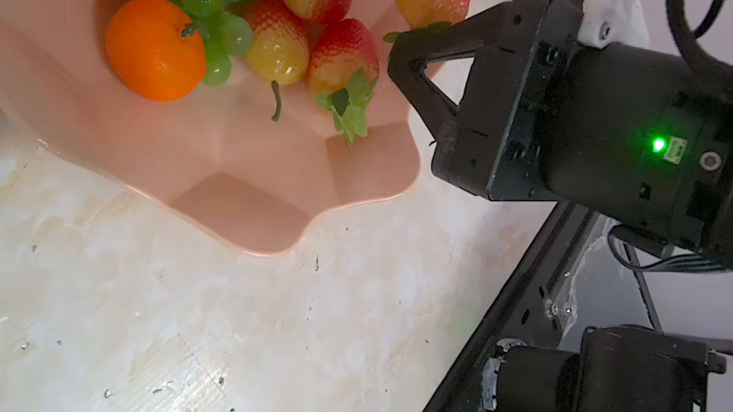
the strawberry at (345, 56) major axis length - 58 mm
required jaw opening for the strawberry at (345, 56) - 37 mm
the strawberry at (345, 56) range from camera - 271 mm
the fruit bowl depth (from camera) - 246 mm
